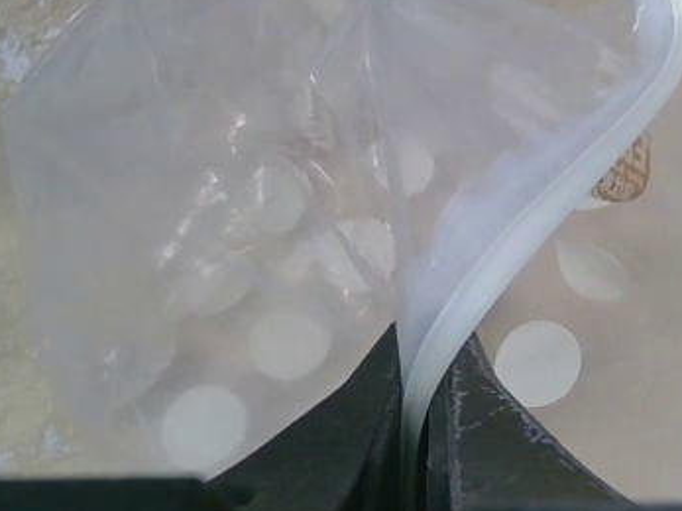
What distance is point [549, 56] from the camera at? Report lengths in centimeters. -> 33.5 cm.
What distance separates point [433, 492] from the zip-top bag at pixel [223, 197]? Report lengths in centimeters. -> 28.5 cm.
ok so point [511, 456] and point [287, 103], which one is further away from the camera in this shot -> Point [287, 103].
